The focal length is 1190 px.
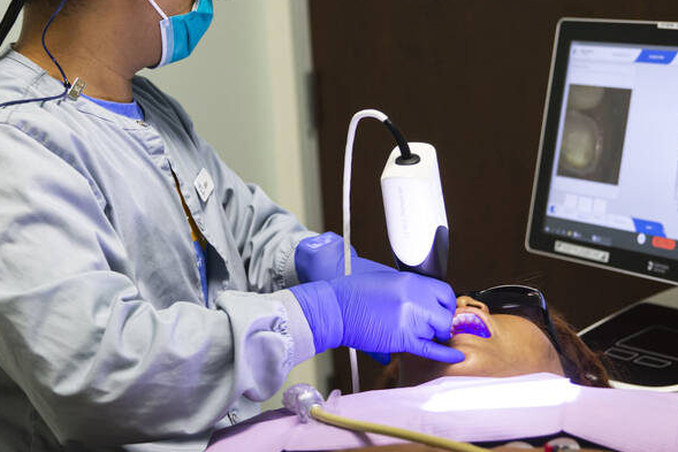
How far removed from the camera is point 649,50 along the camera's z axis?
1794 mm

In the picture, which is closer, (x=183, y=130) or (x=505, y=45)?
(x=183, y=130)

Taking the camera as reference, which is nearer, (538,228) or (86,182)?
(86,182)

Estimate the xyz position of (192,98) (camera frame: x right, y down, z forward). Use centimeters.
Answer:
(-35, -30, 283)

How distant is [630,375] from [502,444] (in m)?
0.51

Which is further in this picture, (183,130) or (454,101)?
(454,101)

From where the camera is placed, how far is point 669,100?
5.77 ft

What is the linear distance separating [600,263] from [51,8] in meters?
0.91

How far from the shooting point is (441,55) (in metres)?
2.84

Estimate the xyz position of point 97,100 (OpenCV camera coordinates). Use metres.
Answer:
(-0.31, -0.16, 1.53)

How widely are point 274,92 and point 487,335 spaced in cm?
172

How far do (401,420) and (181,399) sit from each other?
0.79ft

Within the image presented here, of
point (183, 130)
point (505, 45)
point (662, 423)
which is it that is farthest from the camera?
point (505, 45)

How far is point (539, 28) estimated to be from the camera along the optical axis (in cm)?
270

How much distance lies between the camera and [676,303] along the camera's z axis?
75.9 inches

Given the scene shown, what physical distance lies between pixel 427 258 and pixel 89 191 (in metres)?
0.43

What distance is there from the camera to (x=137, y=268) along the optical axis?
1.47m

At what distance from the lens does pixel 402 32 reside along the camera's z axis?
2894mm

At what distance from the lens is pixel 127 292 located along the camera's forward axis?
4.19ft

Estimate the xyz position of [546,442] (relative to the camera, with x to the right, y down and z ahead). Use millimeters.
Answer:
(204, 214, 1189)

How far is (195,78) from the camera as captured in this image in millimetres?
2835

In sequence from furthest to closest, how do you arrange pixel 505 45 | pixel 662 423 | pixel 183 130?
pixel 505 45
pixel 183 130
pixel 662 423

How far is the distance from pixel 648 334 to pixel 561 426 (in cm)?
63
